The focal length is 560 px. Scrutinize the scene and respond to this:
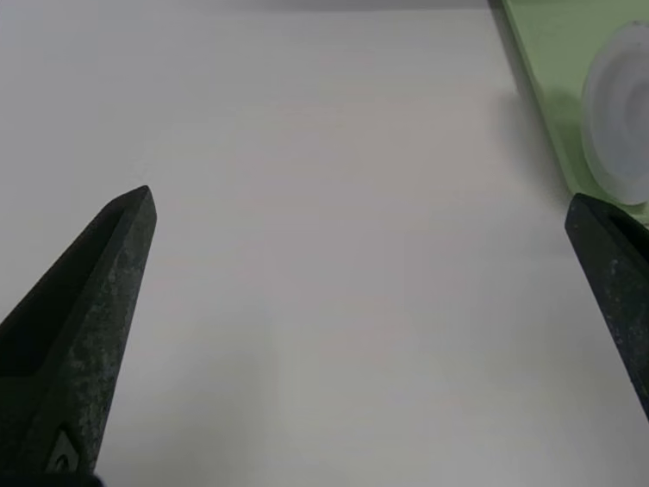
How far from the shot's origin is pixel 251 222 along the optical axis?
34.4cm

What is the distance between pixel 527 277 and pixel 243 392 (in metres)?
0.175

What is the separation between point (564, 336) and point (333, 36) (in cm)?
27.8

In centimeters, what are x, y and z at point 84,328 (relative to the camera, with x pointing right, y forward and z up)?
(-3.6, 8.3, -1.3)

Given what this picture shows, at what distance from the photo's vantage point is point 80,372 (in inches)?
3.22

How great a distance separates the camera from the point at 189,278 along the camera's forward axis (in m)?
0.324

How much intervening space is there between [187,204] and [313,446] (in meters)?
0.166

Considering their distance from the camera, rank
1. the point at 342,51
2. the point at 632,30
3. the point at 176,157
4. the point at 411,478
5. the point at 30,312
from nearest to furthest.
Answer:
the point at 30,312
the point at 411,478
the point at 632,30
the point at 176,157
the point at 342,51

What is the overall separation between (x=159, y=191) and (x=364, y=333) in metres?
0.159

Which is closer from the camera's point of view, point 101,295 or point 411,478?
point 101,295

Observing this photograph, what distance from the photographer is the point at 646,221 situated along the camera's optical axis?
346 mm

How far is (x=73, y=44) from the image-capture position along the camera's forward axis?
1.399ft

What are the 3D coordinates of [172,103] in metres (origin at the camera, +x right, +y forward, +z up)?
(-0.109, 0.395, 0.101)

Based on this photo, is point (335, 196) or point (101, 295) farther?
point (335, 196)

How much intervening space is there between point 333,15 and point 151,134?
183mm

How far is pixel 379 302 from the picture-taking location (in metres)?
0.318

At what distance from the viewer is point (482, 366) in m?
0.299

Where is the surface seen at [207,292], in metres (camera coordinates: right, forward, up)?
(-0.067, 0.319, -0.028)

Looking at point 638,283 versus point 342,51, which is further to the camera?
point 342,51

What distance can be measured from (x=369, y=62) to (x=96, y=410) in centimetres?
37.6

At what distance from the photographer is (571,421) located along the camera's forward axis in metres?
0.286

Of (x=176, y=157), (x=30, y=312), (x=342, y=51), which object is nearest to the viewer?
(x=30, y=312)

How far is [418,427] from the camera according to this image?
0.283 metres
